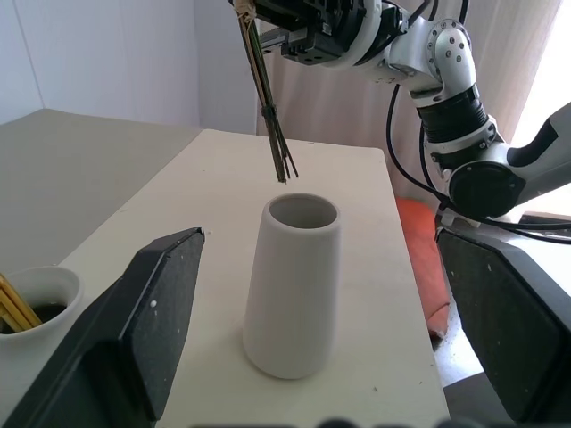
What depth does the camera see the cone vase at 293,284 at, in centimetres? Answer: 24.5 cm.
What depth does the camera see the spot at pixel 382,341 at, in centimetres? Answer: 32.7 cm.
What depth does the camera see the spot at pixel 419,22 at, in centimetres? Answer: 30.9 cm.
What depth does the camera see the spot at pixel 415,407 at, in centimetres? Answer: 27.4 cm.
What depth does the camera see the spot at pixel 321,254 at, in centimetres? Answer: 23.9 cm.
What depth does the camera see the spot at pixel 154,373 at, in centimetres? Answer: 6.7 cm.
